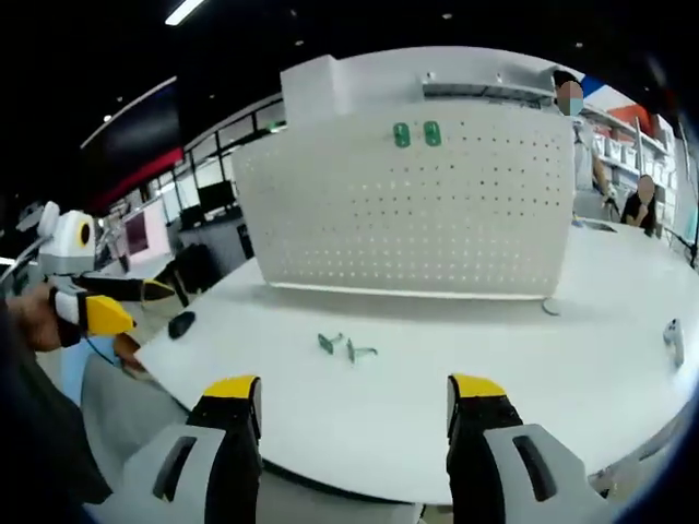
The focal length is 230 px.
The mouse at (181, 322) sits 44.9 cm from the camera.
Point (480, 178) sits 32.2 cm from the camera.
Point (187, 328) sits 45.6 cm from the camera.
